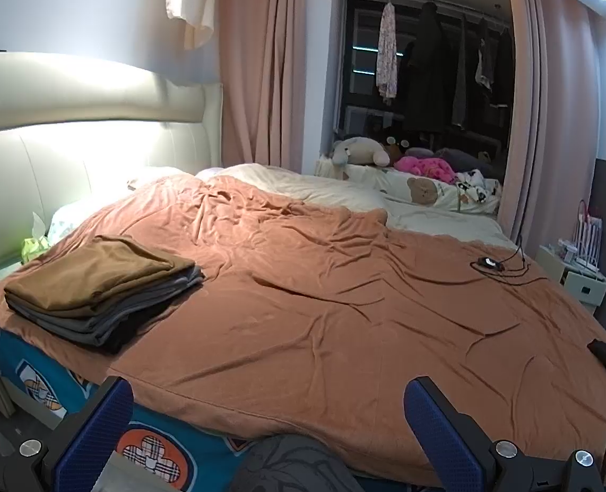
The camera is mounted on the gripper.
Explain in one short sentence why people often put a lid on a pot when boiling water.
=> A lid traps heat and steam, so the water boils faster.
Tell me the distance from the viewpoint to the spot at pixel column 375, row 9. I need it in centimetres. Answer in JSON.
=> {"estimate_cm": 230.3}
Estimate how far from the lens the spot at pixel column 390, row 211 is. I need it in centimetres. Answer in JSON.
=> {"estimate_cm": 152.5}
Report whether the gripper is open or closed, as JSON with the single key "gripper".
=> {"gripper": "open"}
In this image, which is closer: the spot at pixel column 231, row 19 or the orange bedspread seen at column 343, row 307? Answer in JSON.
=> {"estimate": "orange bedspread seen at column 343, row 307"}
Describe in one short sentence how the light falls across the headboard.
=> A bright glow lights the middle of the headboard, fading towards its edges.
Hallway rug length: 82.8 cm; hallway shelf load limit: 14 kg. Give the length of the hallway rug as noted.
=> 82.8 cm
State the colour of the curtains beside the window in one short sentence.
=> The curtains are a dusty pink.
